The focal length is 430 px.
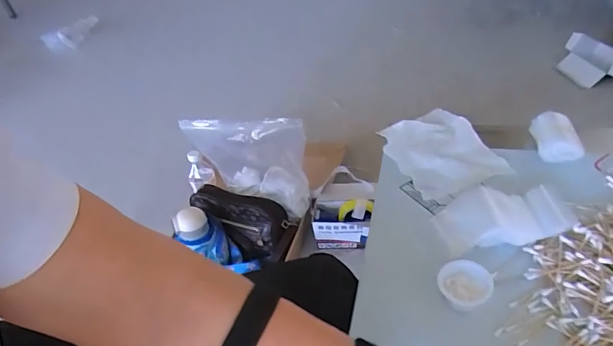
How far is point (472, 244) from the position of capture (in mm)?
465

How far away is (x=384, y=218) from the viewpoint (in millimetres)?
557

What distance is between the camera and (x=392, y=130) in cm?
64.9

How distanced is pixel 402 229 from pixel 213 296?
297 millimetres

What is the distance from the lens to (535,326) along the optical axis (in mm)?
394

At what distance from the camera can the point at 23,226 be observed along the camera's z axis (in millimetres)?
218

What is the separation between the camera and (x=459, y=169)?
580 millimetres

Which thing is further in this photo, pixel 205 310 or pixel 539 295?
pixel 539 295

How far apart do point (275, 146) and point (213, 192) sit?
0.206 metres

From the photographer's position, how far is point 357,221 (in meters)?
1.036

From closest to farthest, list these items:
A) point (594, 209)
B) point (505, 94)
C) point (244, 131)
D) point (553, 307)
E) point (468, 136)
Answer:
point (553, 307) → point (594, 209) → point (468, 136) → point (244, 131) → point (505, 94)

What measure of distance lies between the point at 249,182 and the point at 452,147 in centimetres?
60.0

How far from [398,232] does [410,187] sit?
0.273ft

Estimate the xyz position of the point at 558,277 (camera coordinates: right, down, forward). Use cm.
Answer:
(26.3, 10.9, 41.6)

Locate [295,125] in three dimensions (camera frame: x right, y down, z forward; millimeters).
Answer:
(-22, -103, 950)

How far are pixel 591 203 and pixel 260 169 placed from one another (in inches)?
29.25

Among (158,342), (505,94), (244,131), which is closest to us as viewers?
(158,342)

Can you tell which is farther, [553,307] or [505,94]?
[505,94]

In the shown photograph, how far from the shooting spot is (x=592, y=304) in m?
0.394

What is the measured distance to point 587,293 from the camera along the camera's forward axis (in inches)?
15.74

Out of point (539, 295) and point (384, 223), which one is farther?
point (384, 223)

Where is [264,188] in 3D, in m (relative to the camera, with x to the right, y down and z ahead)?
(-0.100, 0.040, 1.076)

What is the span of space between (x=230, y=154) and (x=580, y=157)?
0.754m
